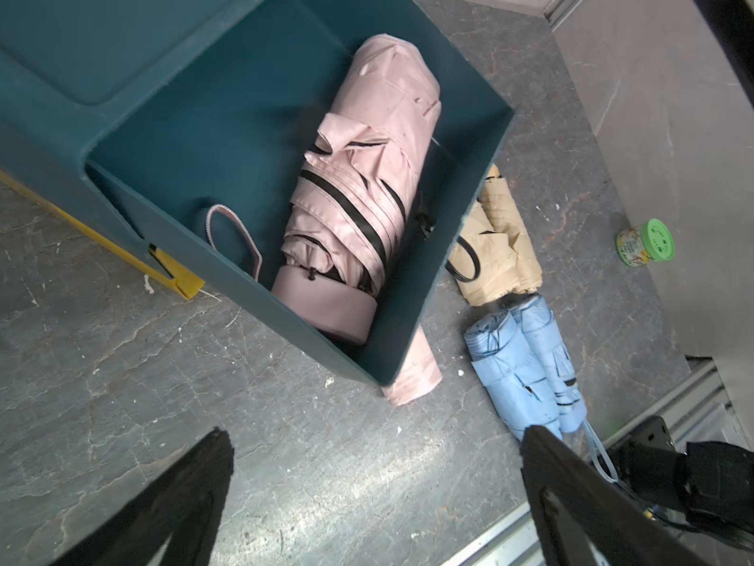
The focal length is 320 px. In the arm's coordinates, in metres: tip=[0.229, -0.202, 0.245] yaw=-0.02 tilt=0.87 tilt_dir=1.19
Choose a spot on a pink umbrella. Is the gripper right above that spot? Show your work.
Pink umbrella: pixel (362, 196)
Going straight down, the gripper lands at: (282, 407)
Offset right in the image ≈ 0.006 m
Offset up in the image ≈ 0.103 m
Image right, in the arm's axes = (cos(yaw), sin(yaw)) = (cos(-0.02), sin(-0.02)) = (1.000, -0.020)
Image up, in the arm's axes = (-sin(yaw), cos(yaw)) = (0.020, 1.000)
Move = offset right × image right + offset up × image up = 0.006 × (1.000, -0.020) + 0.103 × (0.020, 1.000) = (0.008, 0.103) m
Goal = tip + move = (0.229, -0.202) + (0.008, 0.103) = (0.237, -0.099) m
Distance to move = √(0.008² + 0.103²) = 0.103 m
Lined up (within 0.02 m)? 0.103 ≥ 0.02, so no
